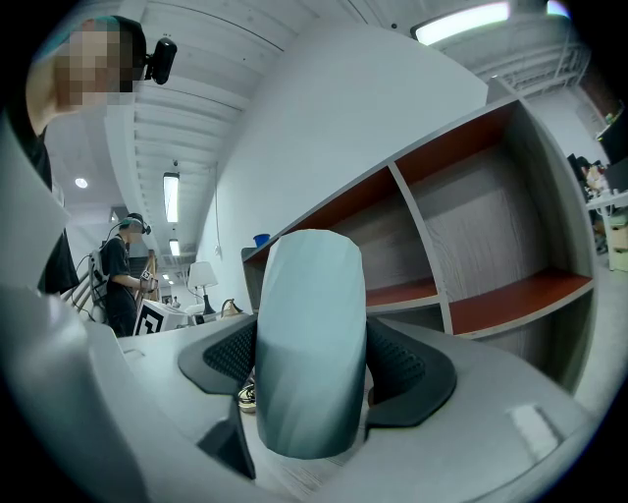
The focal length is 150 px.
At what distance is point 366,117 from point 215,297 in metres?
2.44

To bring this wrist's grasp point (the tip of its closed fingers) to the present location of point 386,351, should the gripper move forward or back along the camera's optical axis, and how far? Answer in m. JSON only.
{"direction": "back", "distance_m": 0.043}

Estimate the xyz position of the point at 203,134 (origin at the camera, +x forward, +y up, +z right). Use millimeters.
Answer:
(1194, 1292, -1257)

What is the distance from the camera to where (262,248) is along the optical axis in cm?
46.8

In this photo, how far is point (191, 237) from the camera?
3138 mm

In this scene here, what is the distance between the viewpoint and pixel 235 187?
1027mm

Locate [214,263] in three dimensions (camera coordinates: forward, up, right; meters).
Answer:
(1.671, -0.199, -1.271)

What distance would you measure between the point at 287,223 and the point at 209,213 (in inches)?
73.66

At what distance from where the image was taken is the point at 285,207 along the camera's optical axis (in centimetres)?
60.7

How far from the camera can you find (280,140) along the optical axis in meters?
0.62

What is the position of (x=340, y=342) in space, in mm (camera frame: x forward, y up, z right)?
(70, -50, 13)

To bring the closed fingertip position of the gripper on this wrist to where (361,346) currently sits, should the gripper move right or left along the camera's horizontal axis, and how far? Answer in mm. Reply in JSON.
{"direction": "right", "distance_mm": 34}

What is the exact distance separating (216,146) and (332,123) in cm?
182.0

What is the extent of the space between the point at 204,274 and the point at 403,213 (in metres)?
1.16

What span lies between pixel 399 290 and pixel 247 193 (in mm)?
955

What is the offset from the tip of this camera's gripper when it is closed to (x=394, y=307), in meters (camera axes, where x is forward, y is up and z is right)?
(0.098, -0.038, 0.131)

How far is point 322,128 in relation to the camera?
448 millimetres

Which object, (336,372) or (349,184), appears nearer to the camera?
(336,372)

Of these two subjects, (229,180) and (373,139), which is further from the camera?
(229,180)

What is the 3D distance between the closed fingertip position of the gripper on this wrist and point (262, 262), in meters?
0.58

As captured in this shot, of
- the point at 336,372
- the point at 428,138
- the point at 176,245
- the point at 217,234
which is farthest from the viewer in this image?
the point at 176,245

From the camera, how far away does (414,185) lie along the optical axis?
0.889ft

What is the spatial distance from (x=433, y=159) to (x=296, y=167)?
0.48m

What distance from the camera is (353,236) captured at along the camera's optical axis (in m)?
0.39

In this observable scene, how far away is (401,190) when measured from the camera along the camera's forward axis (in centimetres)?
19.2

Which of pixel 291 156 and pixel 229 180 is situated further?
pixel 229 180

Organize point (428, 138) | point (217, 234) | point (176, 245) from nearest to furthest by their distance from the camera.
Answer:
point (428, 138) → point (217, 234) → point (176, 245)
